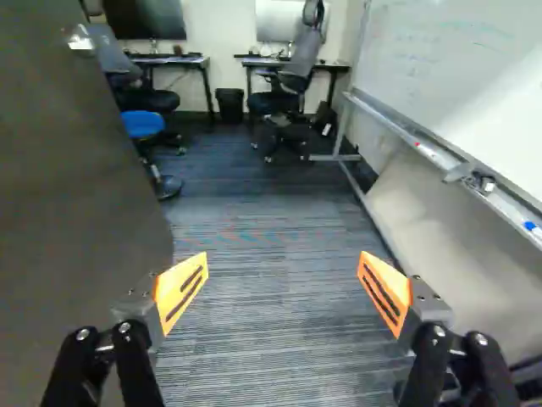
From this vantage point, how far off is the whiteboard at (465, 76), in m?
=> 0.70 m
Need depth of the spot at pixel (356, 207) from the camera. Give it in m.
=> 1.59 m
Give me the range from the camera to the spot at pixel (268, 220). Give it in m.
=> 1.44 m
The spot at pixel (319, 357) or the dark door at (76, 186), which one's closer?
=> The dark door at (76, 186)
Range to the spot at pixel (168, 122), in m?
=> 2.78 m
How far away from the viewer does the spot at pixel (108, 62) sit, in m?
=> 1.65 m
